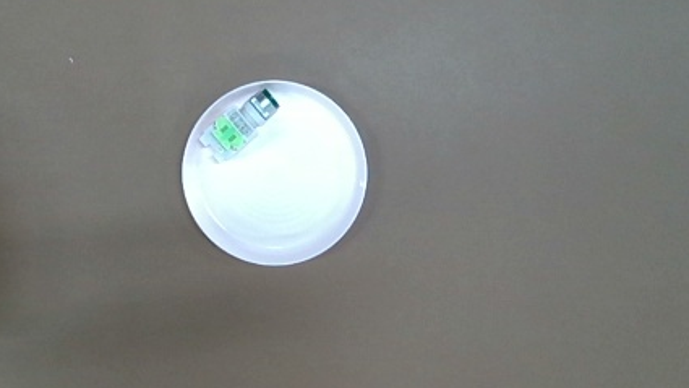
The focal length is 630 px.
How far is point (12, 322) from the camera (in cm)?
66.8
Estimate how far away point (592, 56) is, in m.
0.622
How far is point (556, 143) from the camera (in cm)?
63.1
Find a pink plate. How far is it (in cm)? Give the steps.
Pixel: (295, 224)
Edges: (182, 172), (368, 172)
Size in the image = 368 - 182 = 186 px
Physical size ~ 18.7 cm
Depth = focal length * physical size / size in the image = 630 * 18.7 / 186 = 63.3 cm
